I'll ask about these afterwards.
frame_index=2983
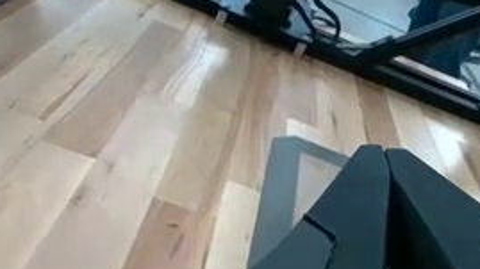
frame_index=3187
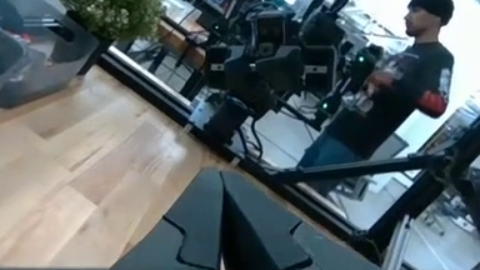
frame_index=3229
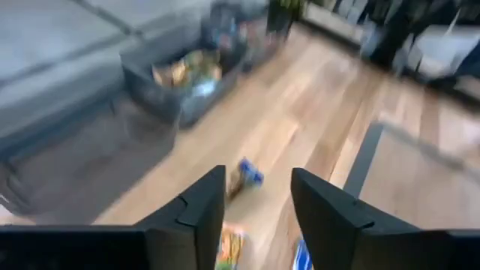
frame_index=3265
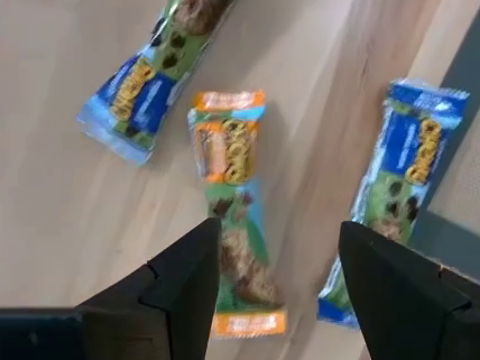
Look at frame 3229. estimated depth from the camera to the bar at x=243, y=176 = 0.35 meters
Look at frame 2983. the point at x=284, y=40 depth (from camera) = 0.76 meters
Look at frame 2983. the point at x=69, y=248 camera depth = 0.35 meters
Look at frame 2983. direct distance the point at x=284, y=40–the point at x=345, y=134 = 0.21 meters
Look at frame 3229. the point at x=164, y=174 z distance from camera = 0.34 meters
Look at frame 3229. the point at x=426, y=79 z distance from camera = 0.67 meters
